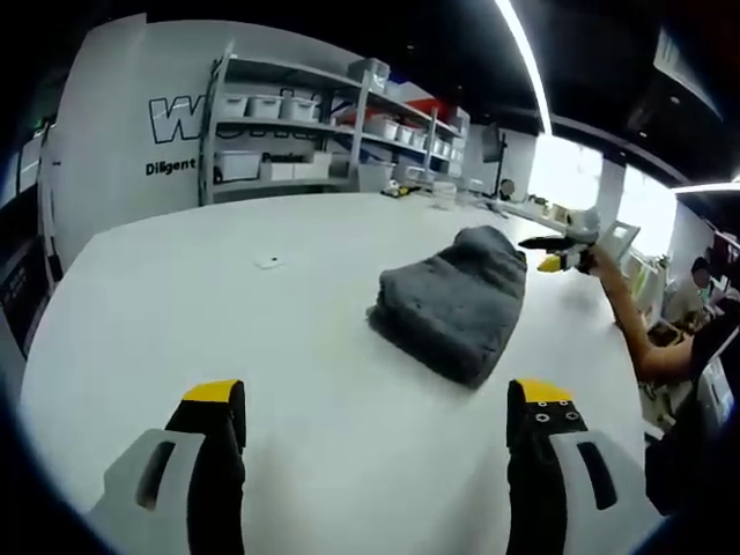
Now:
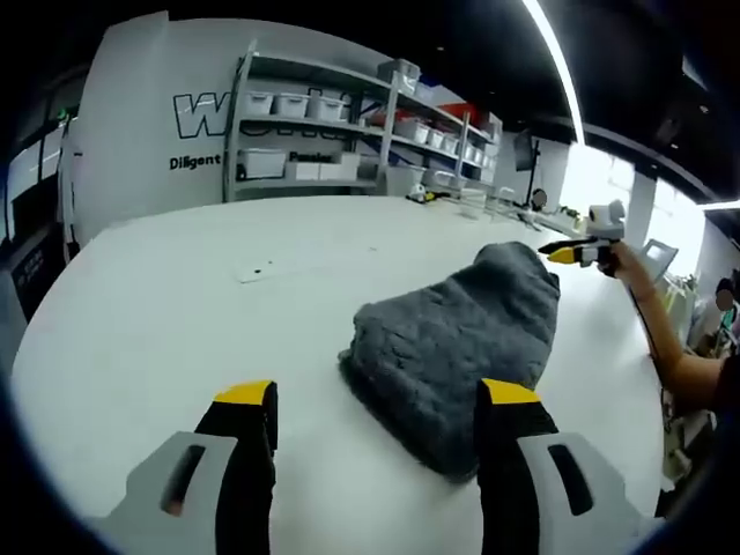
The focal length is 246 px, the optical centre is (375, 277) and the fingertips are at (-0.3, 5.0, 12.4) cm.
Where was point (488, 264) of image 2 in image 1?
[466, 244]
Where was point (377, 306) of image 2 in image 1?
[393, 271]
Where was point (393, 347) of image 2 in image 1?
[411, 295]
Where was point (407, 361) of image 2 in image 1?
[421, 304]
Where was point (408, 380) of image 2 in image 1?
[425, 314]
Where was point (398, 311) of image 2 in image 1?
[408, 274]
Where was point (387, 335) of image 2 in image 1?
[406, 288]
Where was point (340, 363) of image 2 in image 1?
[369, 317]
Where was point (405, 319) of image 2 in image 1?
[414, 280]
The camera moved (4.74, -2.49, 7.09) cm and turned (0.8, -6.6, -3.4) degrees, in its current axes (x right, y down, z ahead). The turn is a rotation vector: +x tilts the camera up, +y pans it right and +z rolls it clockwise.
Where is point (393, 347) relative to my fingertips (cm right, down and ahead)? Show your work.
In image 1: (411, 295)
Lens distortion: small
Corrected for the turn = (411, 295) rotated by (-0.8, 6.6, 3.4) degrees = (439, 302)
Disparity in x = 439 - 393 = 46 px
Pixels from centre = 439 - 375 = 64 px
Depth = (focal length * move right - pixels from centre * move ahead) / disparity = (246 * 4.74 - 64 * 7.09) / 46 = (1166.04 - 453.76) / 46 = 712.28 / 46 = 15.5 cm
Right of the camera = (x - centre x) * depth / focal length = (393 - 375) * 15.5 / 246 = 1.1 cm
Down from the camera = (y - centre y) * depth / focal length = (347 - 277) * 15.5 / 246 = 4.4 cm
Offset = (right, down, depth) - fingertips = (1.1, 4.4, 15.5) - (-0.3, 5.0, 12.4) = (1.4, -0.6, 3.1) cm
Would the fingertips close on that exact spot? no
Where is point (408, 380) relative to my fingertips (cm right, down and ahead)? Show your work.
In image 1: (425, 314)
Lens distortion: too large to triangulate
Estimated depth: about 14.8 cm
Right of the camera: about 2.1 cm
Down from the camera: about 6.6 cm
Offset = (right, down, depth) - fingertips = (2.1, 6.6, 14.8) - (-0.3, 5.0, 12.4) = (2.4, 1.6, 2.4) cm
Would the fingertips close on that exact spot? no
